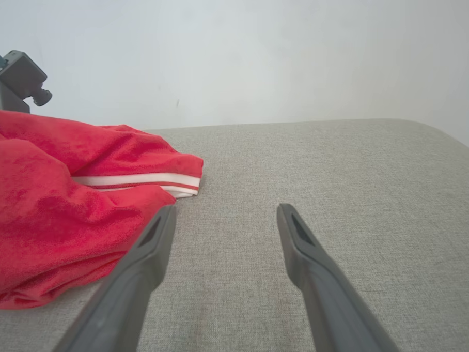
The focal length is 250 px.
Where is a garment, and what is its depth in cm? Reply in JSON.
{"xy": [55, 187], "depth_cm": 15.2}
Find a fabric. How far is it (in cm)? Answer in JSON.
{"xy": [440, 235], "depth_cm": 21.0}
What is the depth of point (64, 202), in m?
0.154
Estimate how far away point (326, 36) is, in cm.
48.0
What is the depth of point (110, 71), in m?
0.527
